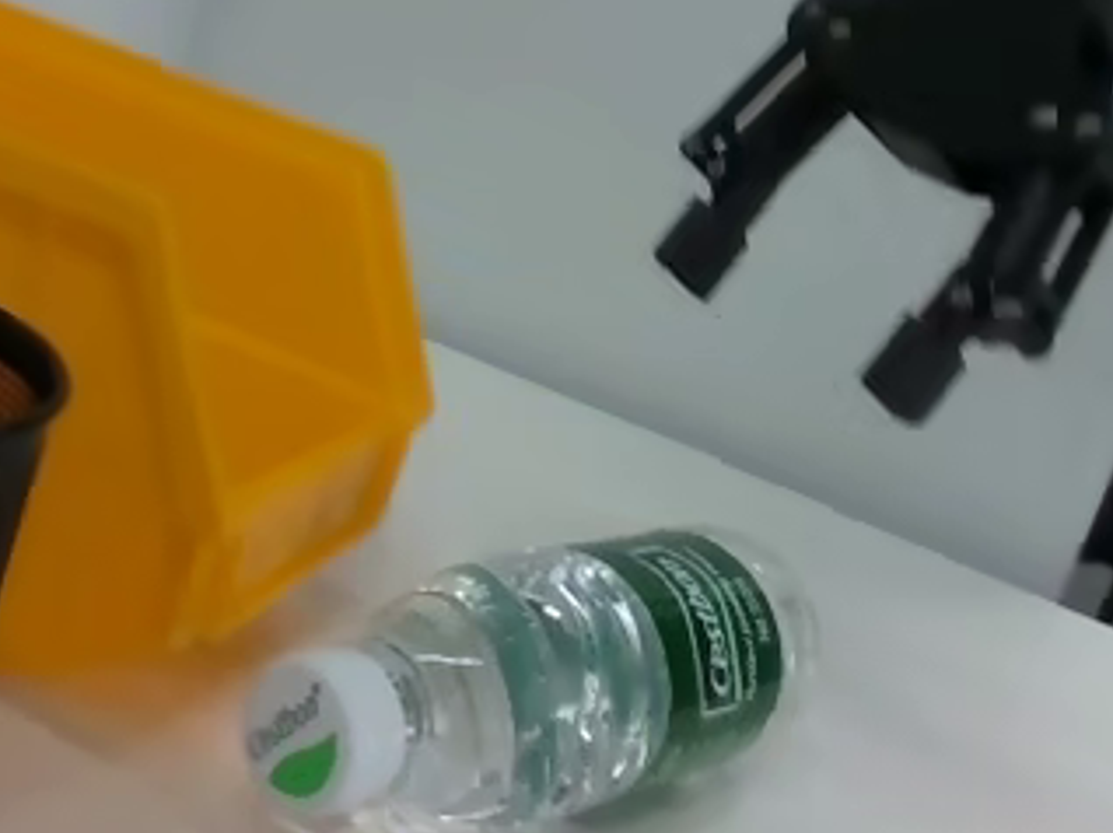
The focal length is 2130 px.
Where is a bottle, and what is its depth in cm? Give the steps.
Location: (551, 680)
Edge pixels: (507, 558), (550, 816)
Size in the image = sqrt((550 - 507)^2 + (816 - 558)^2) = 262 px
Actual size ≈ 5.8 cm
Depth = focal length * actual size / size in the image = 2130 * 5.8 / 262 = 47.2 cm
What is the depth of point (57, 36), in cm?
59.2
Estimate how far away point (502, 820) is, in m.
0.474
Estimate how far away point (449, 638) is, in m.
0.463
